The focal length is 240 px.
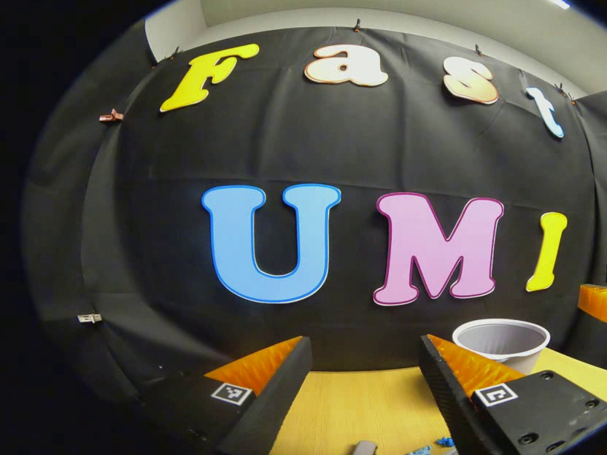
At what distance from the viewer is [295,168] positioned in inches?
20.20

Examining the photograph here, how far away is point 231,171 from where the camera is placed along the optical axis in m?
0.528

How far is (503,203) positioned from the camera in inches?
17.68

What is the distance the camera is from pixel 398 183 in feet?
1.598

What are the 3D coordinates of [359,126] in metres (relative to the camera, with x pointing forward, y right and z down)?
(0.494, 0.118, -0.273)

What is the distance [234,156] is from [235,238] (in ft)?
0.711

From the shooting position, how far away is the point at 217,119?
0.535 meters

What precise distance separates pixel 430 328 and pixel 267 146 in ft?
2.164

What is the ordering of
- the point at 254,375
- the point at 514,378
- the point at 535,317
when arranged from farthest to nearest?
the point at 535,317 > the point at 254,375 > the point at 514,378

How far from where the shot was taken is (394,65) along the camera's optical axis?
1.581 ft

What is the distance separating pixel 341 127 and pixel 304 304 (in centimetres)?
47.9

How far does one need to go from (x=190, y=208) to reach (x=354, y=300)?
479 millimetres

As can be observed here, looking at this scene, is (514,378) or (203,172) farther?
(203,172)

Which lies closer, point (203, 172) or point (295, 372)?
point (295, 372)

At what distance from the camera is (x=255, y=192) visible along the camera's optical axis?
1.702 ft

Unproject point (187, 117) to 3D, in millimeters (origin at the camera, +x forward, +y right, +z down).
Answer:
(549, -365, -352)

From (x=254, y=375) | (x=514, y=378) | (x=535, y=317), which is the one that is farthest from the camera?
(x=535, y=317)

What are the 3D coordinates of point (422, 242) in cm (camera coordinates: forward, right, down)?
(48.4, 27.2, 3.9)

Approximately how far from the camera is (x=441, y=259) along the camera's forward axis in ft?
1.574

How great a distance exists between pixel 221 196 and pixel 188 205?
0.341ft

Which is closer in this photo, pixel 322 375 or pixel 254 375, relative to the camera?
pixel 254 375

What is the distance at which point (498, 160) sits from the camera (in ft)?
1.464

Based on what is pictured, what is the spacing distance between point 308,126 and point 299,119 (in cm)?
3.5
